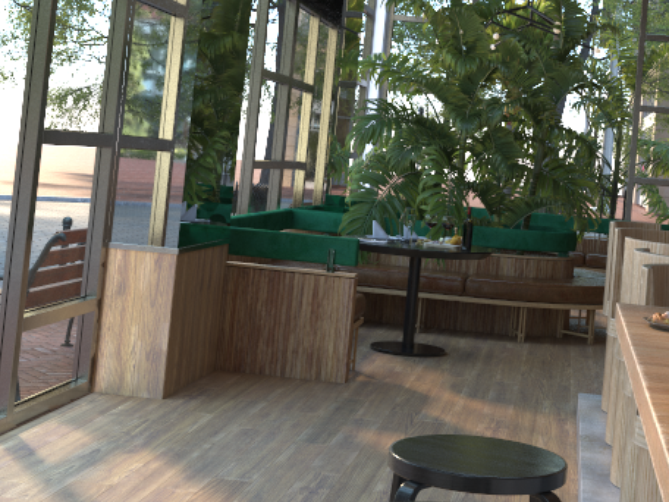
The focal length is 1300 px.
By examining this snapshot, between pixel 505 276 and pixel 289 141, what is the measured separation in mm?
2116

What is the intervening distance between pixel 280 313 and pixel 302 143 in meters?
3.22

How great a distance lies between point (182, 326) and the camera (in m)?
7.21

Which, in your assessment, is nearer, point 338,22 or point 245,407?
point 245,407

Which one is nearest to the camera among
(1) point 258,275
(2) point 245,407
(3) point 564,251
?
(2) point 245,407

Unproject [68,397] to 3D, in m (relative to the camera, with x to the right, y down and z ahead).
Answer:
(-1.31, 0.71, 6.76)

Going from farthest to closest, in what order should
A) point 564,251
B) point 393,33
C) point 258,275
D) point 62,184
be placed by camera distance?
point 393,33, point 564,251, point 258,275, point 62,184

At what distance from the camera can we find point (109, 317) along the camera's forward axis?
703cm

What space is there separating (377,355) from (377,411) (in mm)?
1896

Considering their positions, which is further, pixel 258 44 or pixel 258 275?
pixel 258 44

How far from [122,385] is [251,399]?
677 mm

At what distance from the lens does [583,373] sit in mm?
8889

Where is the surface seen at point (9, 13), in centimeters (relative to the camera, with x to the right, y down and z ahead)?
(-139, -102, 564)

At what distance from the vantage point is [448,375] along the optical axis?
8.42 m

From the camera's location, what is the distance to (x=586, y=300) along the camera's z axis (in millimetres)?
10202

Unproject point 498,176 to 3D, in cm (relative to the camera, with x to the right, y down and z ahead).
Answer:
(139, -63, 1107)

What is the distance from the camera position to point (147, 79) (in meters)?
6.93

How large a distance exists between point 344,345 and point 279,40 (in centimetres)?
355

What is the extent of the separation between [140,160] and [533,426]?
2.50 meters

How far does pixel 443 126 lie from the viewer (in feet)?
37.3

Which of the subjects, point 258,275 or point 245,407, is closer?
point 245,407

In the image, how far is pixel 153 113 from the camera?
22.7 ft

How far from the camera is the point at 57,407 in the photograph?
6.64 meters
